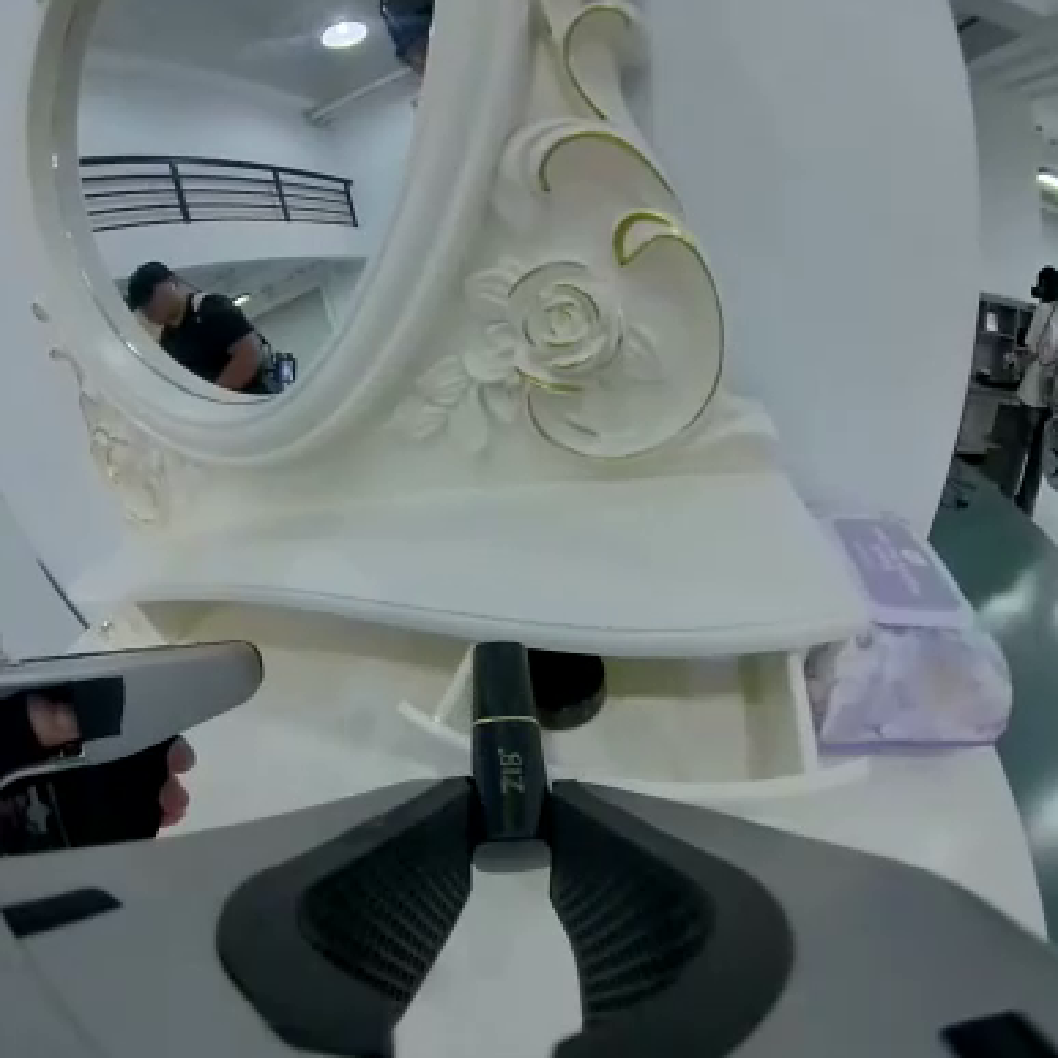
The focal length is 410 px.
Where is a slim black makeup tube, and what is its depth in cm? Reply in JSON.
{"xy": [507, 720], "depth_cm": 11.6}
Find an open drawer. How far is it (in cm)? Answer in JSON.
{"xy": [717, 731], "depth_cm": 18.5}
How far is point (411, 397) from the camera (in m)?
0.256
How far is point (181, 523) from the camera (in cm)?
40.0
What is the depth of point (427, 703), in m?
0.260
